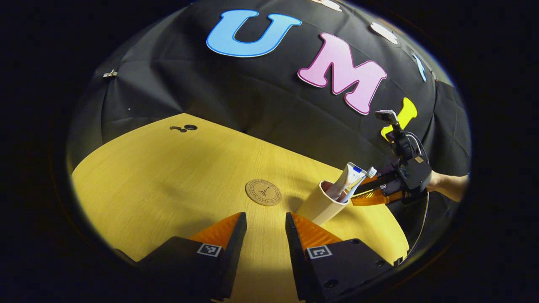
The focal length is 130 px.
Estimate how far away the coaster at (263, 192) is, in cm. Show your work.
Real size ≈ 9.0 cm
Edge pixels: (245, 186), (281, 199)
Size in pixels = √((281 - 245)² + (199 - 186)²) = 38 px
Depth = focal length × real size / size in pixels = 130 × 9.0 / 38 = 30.8 cm
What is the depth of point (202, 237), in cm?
8.3
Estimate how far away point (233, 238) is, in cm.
8.8
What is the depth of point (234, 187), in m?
0.281
